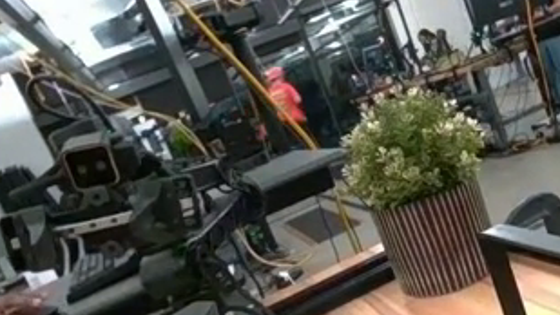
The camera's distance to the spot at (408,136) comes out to 632 mm.
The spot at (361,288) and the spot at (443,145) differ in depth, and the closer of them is the spot at (443,145).
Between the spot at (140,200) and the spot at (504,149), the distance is 4574 mm.
